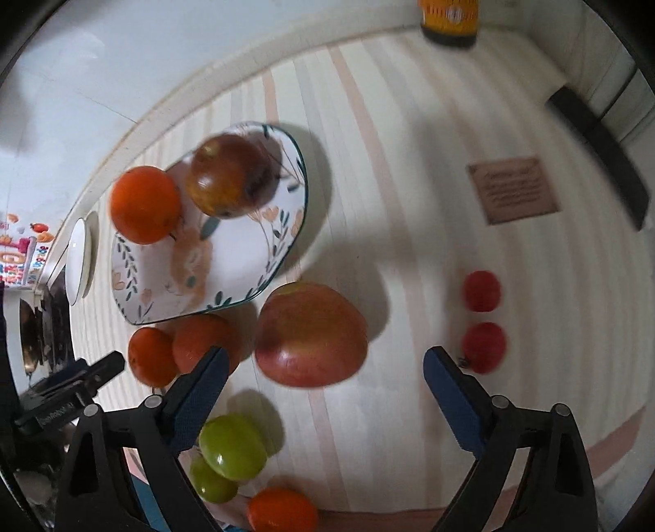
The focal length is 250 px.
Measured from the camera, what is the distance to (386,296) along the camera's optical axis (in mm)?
165

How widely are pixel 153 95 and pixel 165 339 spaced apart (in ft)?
0.98

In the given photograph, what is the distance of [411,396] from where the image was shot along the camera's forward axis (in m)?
0.15

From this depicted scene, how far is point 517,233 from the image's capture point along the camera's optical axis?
13.9 centimetres

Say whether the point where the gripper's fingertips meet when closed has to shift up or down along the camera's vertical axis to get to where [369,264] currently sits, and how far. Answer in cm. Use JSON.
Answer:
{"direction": "up", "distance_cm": 4.5}

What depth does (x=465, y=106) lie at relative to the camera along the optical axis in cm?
15.3

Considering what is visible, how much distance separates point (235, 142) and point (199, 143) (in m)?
0.14

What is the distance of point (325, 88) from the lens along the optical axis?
192mm

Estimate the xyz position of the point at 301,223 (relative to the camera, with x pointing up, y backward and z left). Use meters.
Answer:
(0.034, -0.154, 0.015)

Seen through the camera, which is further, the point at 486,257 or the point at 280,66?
the point at 280,66

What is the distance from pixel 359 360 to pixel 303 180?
0.12 meters

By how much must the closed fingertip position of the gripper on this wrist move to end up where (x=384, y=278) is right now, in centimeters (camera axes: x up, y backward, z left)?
(3.6, -3.7, -3.8)

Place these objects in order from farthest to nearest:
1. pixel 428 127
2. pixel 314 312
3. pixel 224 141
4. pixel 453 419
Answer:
pixel 428 127, pixel 224 141, pixel 314 312, pixel 453 419

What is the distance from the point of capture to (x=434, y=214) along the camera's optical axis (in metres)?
0.16

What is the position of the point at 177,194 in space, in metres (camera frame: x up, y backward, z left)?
(0.080, -0.202, 0.142)

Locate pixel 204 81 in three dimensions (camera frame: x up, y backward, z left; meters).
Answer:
(0.235, -0.208, 0.146)

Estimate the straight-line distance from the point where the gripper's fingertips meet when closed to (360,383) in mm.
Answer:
56

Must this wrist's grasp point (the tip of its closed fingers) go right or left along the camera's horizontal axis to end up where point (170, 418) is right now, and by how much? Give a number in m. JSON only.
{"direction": "left", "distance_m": 0.050}

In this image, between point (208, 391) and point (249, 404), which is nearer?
point (208, 391)

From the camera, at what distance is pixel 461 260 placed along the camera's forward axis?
15.1cm

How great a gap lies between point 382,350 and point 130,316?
260 millimetres

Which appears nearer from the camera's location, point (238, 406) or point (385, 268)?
point (385, 268)

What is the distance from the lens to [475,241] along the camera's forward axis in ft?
0.49

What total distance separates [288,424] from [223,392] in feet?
0.22

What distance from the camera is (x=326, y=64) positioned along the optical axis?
0.638 ft

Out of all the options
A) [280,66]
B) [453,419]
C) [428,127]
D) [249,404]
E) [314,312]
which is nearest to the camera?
[453,419]

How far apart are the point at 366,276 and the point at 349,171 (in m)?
0.08
